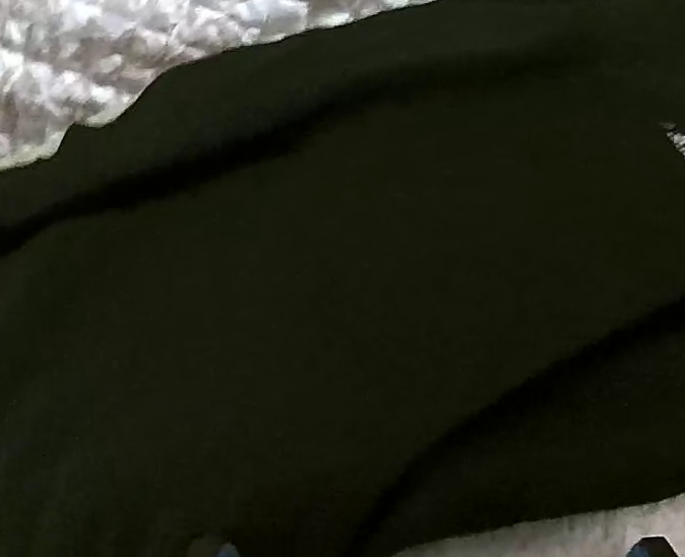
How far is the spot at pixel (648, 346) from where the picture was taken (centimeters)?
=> 13.0 centimeters
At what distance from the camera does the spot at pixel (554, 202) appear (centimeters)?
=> 18.1 centimeters
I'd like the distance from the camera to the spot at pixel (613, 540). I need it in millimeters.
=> 109 millimeters
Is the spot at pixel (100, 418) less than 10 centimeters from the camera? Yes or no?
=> no
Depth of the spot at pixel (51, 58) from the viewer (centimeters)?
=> 49.1 centimeters
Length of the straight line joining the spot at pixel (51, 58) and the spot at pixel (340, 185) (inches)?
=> 15.9 inches
